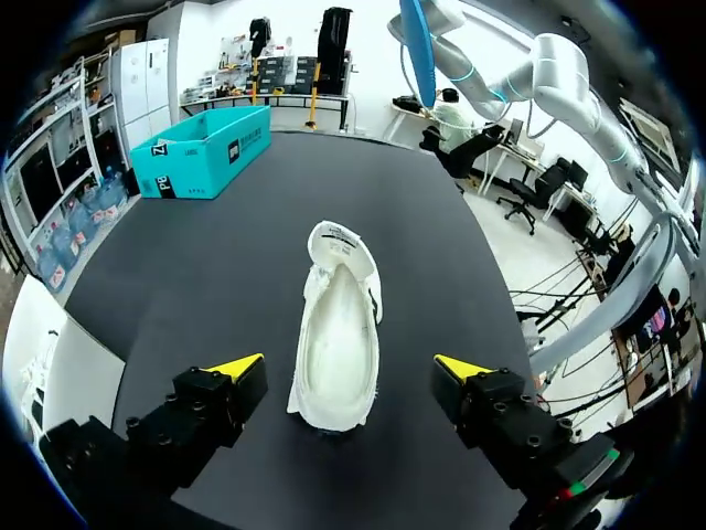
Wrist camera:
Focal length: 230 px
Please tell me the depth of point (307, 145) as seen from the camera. ~76.1 cm
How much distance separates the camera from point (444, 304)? ~37.8 cm
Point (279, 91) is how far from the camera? ~207.1 cm
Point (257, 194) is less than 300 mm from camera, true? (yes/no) no
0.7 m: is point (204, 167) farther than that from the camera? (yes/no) no
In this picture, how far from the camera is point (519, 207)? ~233.8 cm
